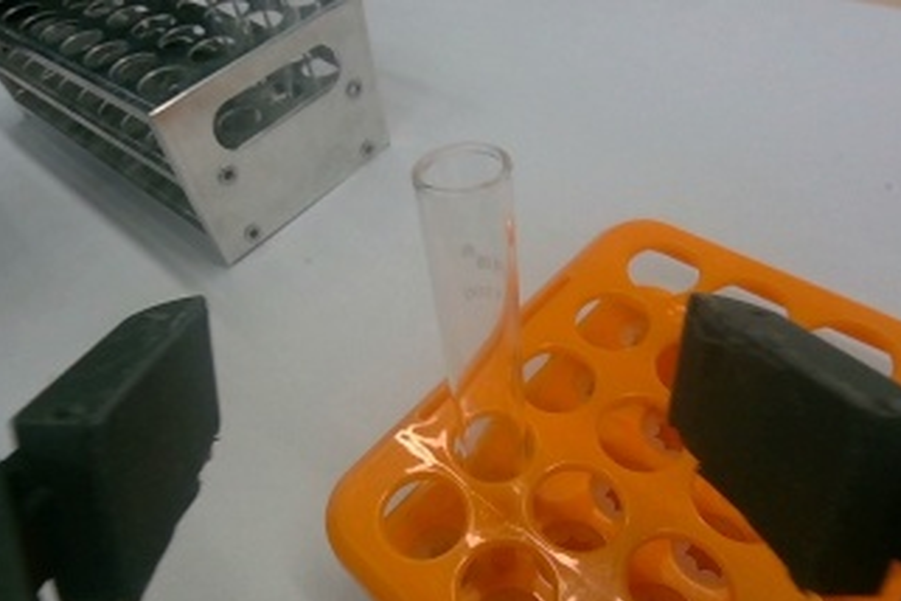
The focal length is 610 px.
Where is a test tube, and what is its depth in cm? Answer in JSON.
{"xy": [464, 172], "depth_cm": 9.5}
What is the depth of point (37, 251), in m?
0.297
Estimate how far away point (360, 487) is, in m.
0.135
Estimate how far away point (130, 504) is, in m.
0.070
